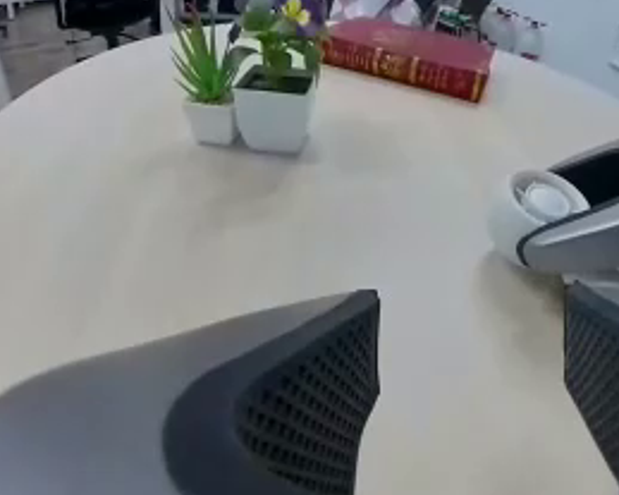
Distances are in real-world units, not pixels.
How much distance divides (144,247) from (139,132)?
16.9 centimetres

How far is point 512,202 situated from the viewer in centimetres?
20.4

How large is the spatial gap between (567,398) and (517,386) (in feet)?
0.10

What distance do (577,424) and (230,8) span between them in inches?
111.44

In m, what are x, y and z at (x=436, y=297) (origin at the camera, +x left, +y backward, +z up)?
(-0.082, -0.246, -0.037)

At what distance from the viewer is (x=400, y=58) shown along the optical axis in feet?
1.52

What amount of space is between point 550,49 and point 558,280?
3057mm

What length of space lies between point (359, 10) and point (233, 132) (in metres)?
0.90

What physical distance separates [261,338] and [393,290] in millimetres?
191

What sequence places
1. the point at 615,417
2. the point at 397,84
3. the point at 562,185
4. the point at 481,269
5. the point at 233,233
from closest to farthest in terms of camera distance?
1. the point at 615,417
2. the point at 562,185
3. the point at 481,269
4. the point at 233,233
5. the point at 397,84

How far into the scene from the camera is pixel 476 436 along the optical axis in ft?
0.60

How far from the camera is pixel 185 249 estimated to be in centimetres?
28.8

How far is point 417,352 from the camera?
0.729 ft

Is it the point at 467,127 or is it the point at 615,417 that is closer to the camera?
the point at 615,417

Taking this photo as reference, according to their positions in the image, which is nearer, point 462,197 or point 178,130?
point 462,197

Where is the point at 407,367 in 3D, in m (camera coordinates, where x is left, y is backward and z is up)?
(-0.052, -0.217, -0.072)

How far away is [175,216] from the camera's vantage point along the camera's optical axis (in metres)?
0.31

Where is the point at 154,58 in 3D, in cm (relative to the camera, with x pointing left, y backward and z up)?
(26.3, -54.4, 26.8)

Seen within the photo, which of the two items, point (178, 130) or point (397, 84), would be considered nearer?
point (178, 130)

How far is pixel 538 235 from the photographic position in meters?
0.19

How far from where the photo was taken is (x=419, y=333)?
23.0 centimetres

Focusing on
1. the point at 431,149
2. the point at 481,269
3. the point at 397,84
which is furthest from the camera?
the point at 397,84

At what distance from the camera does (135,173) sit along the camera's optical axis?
1.145 feet
